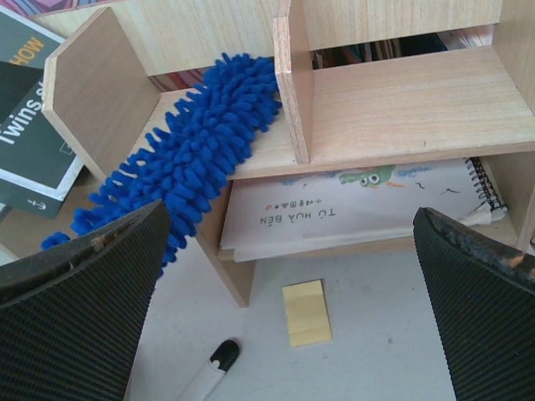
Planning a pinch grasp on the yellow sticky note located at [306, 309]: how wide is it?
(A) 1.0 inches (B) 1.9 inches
B
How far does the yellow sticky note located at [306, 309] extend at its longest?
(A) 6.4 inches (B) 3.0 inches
B
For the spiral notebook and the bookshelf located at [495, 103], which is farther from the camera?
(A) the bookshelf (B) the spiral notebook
B
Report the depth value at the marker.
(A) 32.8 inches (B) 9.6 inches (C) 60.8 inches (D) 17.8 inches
D
